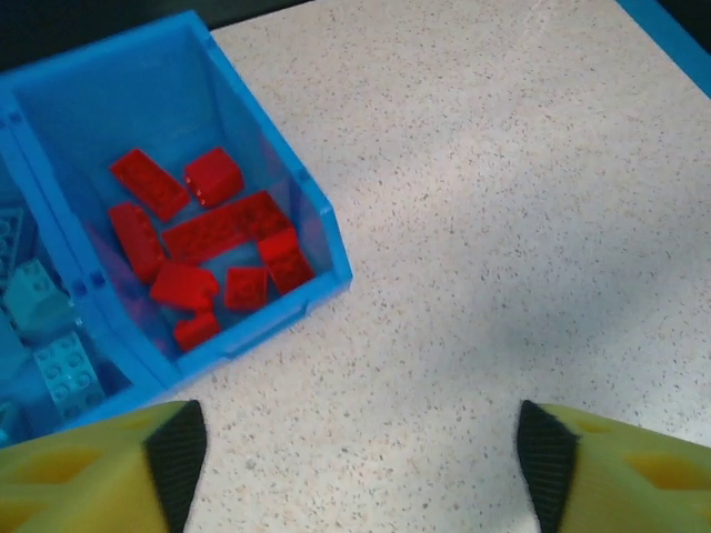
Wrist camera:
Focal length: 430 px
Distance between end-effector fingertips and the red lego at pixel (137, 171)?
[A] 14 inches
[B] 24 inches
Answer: [A] 14 inches
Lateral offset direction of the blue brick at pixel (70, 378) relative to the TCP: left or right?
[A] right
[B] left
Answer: [B] left
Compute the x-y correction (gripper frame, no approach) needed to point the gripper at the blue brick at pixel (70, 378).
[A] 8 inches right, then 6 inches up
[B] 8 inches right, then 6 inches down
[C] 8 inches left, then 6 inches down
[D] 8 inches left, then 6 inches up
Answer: [C] 8 inches left, then 6 inches down
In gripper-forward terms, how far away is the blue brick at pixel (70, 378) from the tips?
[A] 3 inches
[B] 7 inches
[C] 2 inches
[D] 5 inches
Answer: [B] 7 inches
